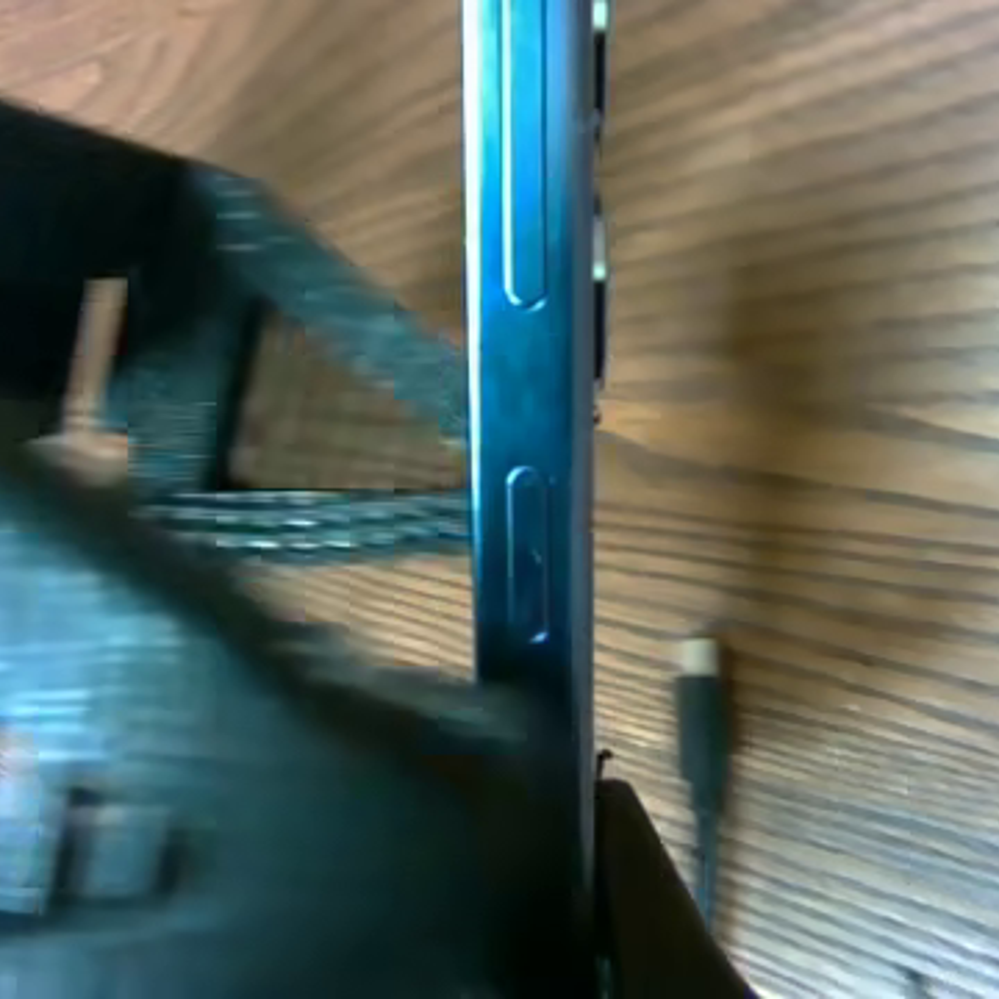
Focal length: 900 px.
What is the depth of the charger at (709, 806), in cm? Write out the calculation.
Actual size ≈ 5.7 cm
Edge pixels: (697, 637), (718, 919)
Apparent size = √((718 − 697)² + (919 − 637)²) = 283 px
Distance = focal length × actual size ÷ apparent size = 900 × 5.7 ÷ 283 = 18.1 cm
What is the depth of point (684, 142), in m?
0.187
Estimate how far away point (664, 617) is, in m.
0.188
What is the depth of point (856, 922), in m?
0.164
